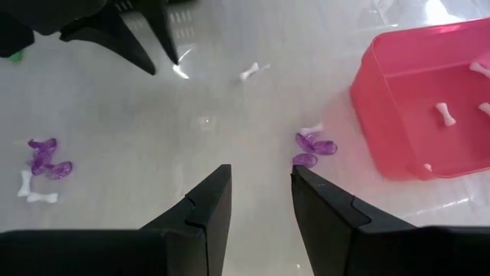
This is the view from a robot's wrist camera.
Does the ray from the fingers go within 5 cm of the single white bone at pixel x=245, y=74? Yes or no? Yes.
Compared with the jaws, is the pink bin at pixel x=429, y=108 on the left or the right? right
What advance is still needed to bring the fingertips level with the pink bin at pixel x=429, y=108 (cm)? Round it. 16
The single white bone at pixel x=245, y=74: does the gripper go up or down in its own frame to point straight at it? up
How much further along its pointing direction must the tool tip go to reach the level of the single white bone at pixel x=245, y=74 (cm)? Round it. 18
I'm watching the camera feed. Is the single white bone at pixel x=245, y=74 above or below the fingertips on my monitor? Above.
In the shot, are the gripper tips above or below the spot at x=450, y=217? Above.
